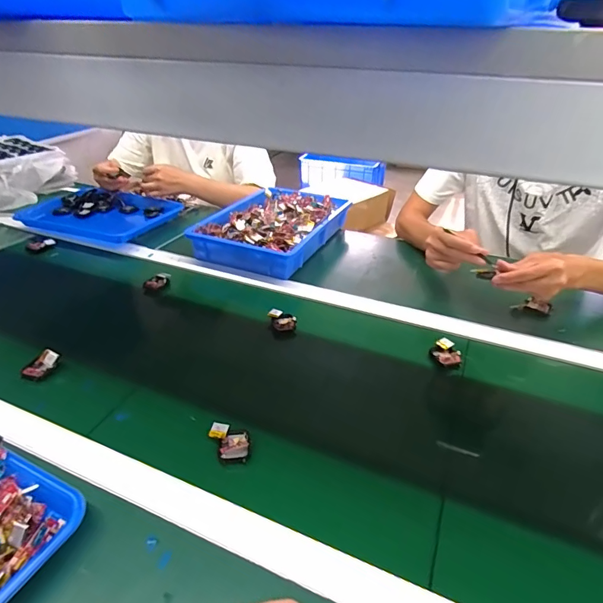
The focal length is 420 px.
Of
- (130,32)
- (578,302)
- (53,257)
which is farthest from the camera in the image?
(53,257)

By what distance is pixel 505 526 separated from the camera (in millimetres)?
509

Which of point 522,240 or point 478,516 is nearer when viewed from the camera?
point 478,516

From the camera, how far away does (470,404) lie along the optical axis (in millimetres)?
967

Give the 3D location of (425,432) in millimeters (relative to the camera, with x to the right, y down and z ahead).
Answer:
(287, 305, 983)

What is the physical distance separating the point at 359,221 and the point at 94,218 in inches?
60.11

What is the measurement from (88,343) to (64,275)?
0.17m

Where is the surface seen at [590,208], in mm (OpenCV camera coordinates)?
(558, -181, 819)

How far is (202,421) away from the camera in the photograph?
0.53m

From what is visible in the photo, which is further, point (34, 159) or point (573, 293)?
point (34, 159)

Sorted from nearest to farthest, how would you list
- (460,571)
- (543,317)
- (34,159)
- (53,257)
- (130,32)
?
(130,32) → (460,571) → (543,317) → (53,257) → (34,159)

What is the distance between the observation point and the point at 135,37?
0.22 meters

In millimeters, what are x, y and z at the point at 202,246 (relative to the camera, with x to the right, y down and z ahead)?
(-195, -108, 832)

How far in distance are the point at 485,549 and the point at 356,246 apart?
71.0cm

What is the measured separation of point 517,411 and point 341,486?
56.7 centimetres

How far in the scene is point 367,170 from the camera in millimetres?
2621

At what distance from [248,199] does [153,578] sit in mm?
791

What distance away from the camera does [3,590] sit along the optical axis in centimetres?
34.5

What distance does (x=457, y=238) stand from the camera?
2.322ft

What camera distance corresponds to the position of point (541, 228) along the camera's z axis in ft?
2.87

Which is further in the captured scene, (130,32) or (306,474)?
(306,474)

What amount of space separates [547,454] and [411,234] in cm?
56.0

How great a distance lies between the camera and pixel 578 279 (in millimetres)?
678
